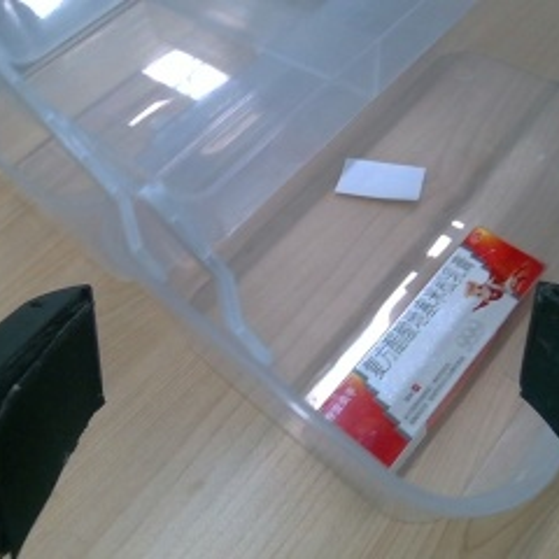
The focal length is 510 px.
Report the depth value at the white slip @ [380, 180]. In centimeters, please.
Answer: 32.5 centimeters
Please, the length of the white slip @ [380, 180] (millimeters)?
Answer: 53 millimeters
